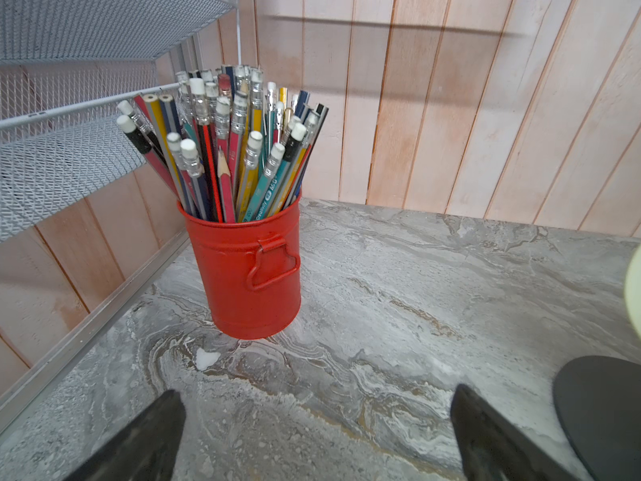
Which is nearest the camera out of the spot at pixel (408,395) and the spot at pixel (421,330)? Answer in a sentence.

Pretty sure it's the spot at pixel (408,395).

I'm checking: the spot at pixel (483,105) further than 30 inches from the camera?

nope

How far back from the lens is the spot at pixel (5,189)? Tell me briefly.

Somewhere near 4.9 inches.

How far back from the lens is the spot at pixel (286,216)? Tell me briefly.

Roughly 7.5 inches from the viewpoint.

Work out how far the spot at pixel (523,203) is from the camera's viewpoint. Answer in a sentence.

Its depth is about 16.9 inches.

